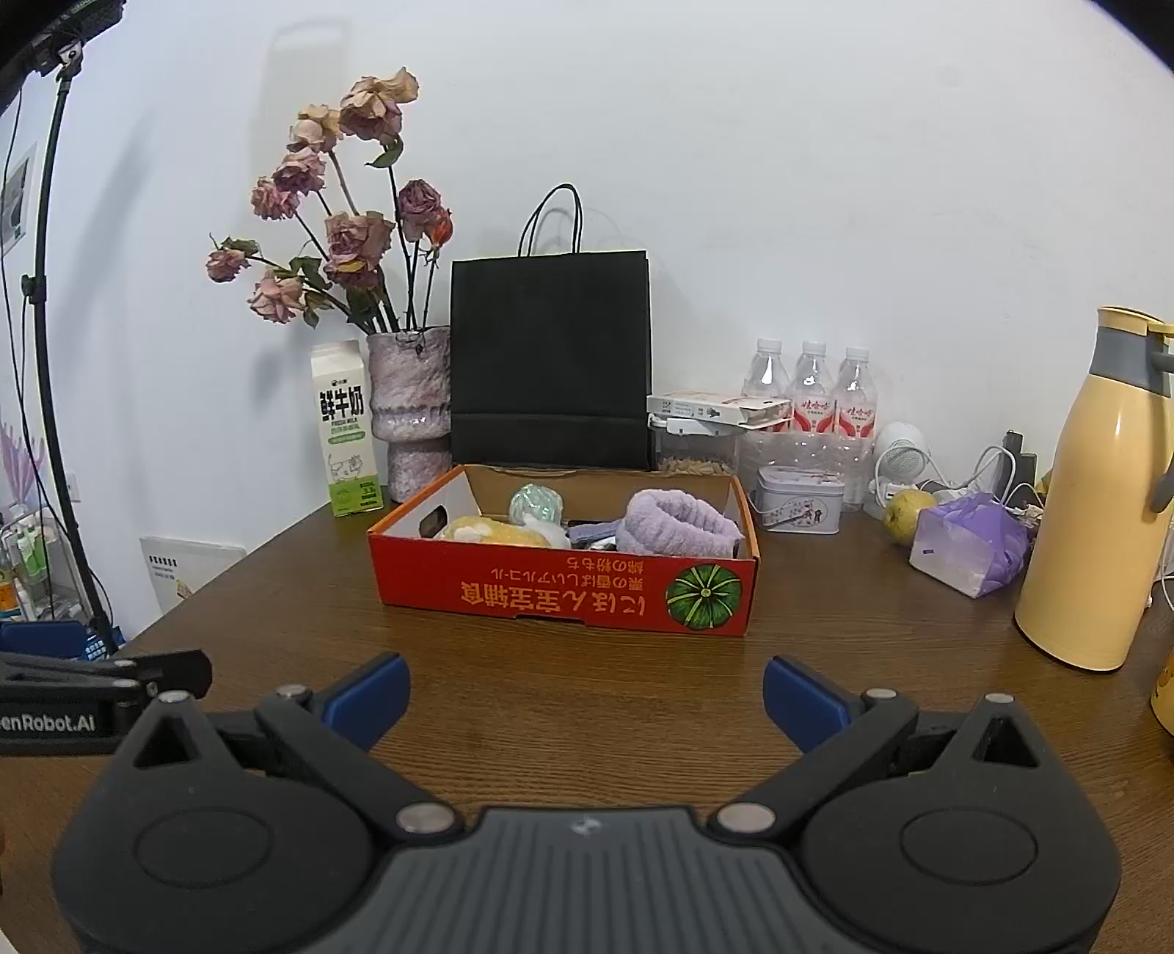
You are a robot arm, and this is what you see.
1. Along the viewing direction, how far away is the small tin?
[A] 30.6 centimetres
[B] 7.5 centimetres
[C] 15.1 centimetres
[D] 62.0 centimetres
D
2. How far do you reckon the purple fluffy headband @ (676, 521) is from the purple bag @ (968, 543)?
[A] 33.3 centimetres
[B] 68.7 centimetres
A
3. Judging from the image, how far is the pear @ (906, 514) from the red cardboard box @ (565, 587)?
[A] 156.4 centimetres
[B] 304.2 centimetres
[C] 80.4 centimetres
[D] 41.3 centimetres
D
